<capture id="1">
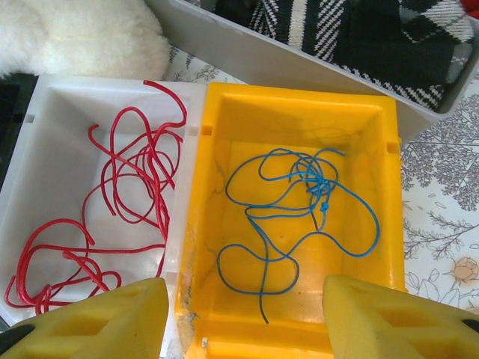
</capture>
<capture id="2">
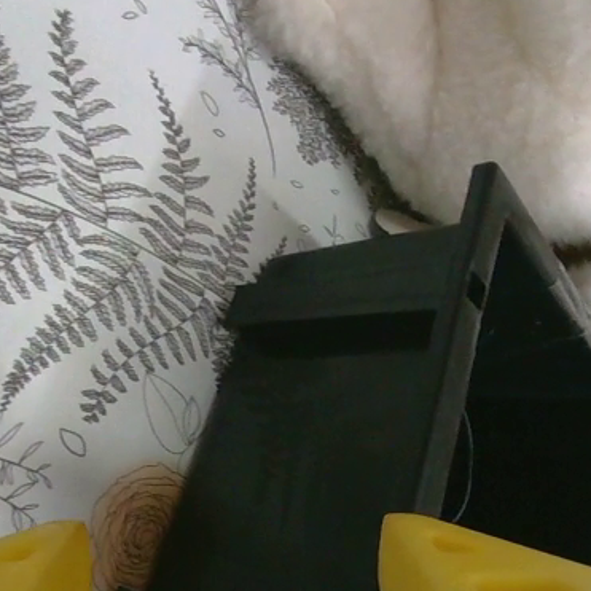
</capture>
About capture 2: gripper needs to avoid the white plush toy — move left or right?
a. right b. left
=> b
